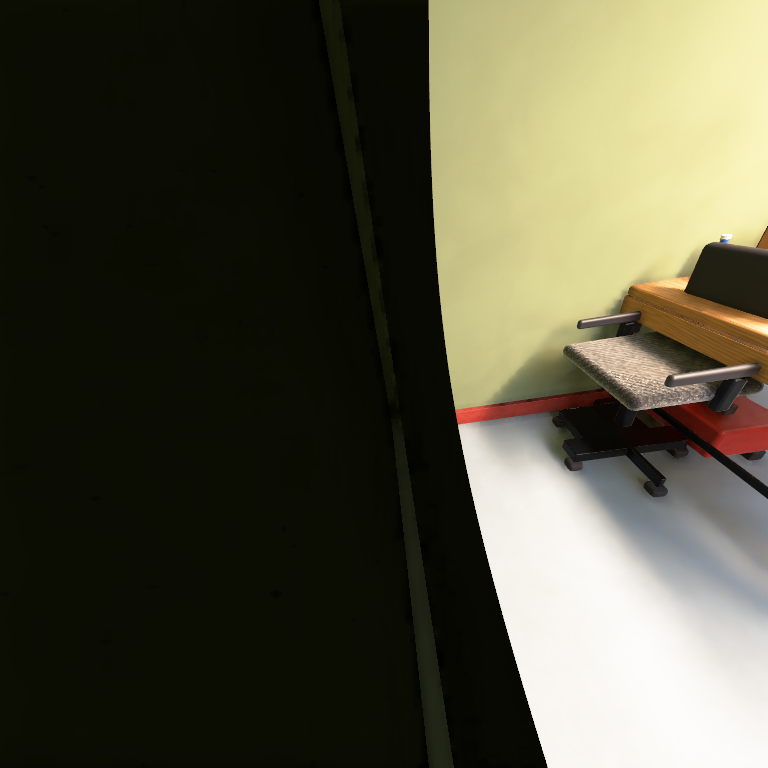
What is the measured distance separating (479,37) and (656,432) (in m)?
1.879

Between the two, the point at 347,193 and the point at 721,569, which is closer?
the point at 347,193

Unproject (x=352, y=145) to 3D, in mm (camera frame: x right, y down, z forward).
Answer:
(-132, -998, 1205)

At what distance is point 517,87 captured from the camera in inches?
41.14

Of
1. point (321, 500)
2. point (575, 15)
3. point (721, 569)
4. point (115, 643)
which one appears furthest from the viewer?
point (721, 569)

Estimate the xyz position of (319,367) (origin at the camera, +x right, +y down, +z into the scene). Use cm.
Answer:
(-5.9, -1.5, 26.3)

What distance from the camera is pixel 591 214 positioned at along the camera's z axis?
4.221 feet

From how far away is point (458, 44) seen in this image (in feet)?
3.211

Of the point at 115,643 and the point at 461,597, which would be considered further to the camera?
the point at 115,643

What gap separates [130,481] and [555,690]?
138.7 cm

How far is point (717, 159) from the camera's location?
1.196m

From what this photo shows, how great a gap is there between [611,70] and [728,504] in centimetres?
181.7

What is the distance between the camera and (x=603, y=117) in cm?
110.4

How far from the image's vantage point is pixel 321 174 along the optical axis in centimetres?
45.3

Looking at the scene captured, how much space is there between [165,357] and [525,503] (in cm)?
163.6

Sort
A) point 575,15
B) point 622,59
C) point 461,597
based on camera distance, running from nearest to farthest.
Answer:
point 461,597 → point 575,15 → point 622,59

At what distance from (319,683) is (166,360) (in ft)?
0.627

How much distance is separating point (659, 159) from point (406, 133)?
1.860 meters

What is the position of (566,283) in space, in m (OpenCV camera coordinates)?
(0.922, -0.508, 1.454)

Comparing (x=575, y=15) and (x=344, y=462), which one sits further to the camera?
(x=575, y=15)

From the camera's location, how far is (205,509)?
0.304 feet

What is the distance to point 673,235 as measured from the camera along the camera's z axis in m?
1.353

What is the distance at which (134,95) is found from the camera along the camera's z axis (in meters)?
0.089
